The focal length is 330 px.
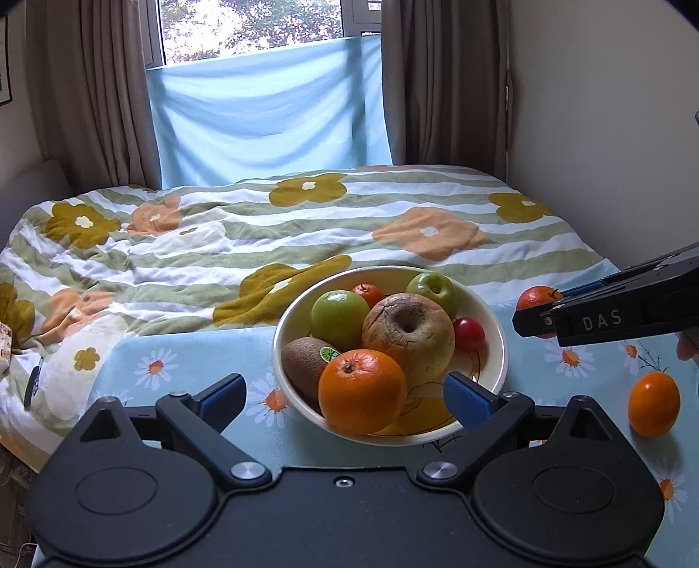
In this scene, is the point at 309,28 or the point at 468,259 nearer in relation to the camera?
the point at 468,259

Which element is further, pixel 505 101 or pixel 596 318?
pixel 505 101

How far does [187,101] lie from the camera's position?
1.152m

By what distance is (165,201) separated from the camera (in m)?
1.076

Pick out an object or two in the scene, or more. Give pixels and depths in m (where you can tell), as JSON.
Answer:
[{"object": "kiwi", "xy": [304, 365], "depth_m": 0.235}, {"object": "small tangerine", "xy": [367, 294]}, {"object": "striped floral quilt", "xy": [262, 227], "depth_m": 0.878}, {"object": "light blue daisy cloth", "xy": [175, 363], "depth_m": 0.297}, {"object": "big wrinkled apple", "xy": [409, 337], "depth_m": 0.224}, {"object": "cream bowl", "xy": [492, 315], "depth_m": 0.273}]

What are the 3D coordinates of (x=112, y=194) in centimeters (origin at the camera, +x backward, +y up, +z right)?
(-109.3, 47.2, -100.3)

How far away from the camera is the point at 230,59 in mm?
1068

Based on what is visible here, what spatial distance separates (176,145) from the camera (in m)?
1.276

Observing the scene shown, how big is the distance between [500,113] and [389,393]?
1.415m

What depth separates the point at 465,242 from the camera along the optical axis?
0.746m

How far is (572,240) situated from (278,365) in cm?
79.6

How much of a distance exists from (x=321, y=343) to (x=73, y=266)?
3.217ft

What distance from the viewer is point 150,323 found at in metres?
0.612

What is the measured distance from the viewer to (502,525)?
0.138 feet

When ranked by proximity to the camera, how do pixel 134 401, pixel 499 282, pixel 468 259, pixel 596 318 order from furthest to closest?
pixel 468 259
pixel 499 282
pixel 134 401
pixel 596 318

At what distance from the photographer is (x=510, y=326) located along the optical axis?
0.306 metres

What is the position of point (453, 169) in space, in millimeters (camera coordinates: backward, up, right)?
(-1198, 547, 444)

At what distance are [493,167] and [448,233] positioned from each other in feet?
2.553
